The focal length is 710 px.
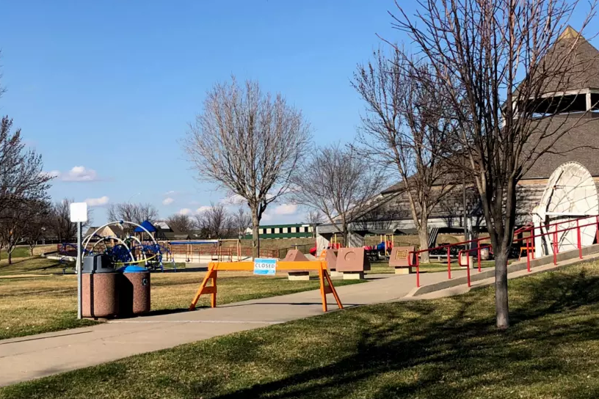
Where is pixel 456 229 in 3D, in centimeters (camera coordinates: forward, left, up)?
(4421, -984, -186)

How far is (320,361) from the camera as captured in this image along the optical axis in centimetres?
913

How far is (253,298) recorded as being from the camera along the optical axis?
17.1 m

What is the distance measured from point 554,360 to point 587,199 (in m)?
17.7

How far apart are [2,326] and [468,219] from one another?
31.5 m

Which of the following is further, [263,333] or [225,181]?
[225,181]

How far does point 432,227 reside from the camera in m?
42.8

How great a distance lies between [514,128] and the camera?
10.9 metres

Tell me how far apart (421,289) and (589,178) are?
11.7 metres

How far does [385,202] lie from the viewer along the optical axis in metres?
47.0

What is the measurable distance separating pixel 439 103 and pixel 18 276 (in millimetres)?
27810

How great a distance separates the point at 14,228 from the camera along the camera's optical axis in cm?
5263

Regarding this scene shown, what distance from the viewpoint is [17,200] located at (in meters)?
43.2

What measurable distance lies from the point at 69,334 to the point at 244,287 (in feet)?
34.1

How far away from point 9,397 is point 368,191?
47.2m

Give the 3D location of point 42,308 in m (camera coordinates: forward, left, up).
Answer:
(15.10, 5.44, -2.30)

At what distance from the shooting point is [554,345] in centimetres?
948

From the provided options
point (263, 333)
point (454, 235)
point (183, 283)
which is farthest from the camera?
point (454, 235)

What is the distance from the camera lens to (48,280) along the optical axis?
98.7 feet

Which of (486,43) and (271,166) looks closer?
(486,43)

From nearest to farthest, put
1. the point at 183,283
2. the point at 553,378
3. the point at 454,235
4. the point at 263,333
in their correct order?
the point at 553,378 < the point at 263,333 < the point at 183,283 < the point at 454,235

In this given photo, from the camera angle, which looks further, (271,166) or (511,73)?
(271,166)

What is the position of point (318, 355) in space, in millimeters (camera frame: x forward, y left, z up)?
(9478, -250, -2082)
